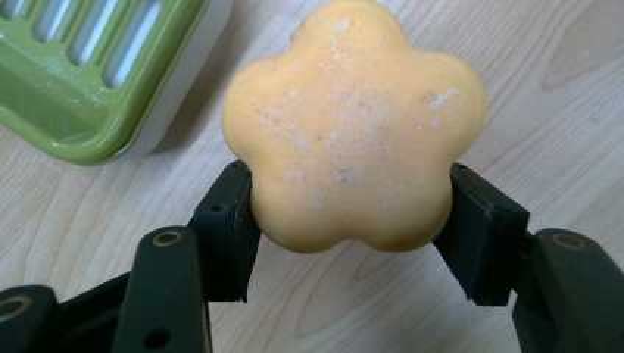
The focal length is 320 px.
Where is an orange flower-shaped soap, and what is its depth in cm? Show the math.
Location: (353, 113)
Endpoints: (246, 66), (449, 207)
Size in the image = sqrt((449 - 246)^2 + (207 - 66)^2) = 247 px
True size: about 6.1 cm
Distance from the camera = focal length * true size / size in the image = 320 * 6.1 / 247 = 7.9 cm
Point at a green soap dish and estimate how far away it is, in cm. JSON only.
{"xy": [102, 58], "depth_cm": 13.1}
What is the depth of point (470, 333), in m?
0.14
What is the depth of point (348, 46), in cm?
7.2
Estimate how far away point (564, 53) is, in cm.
12.3
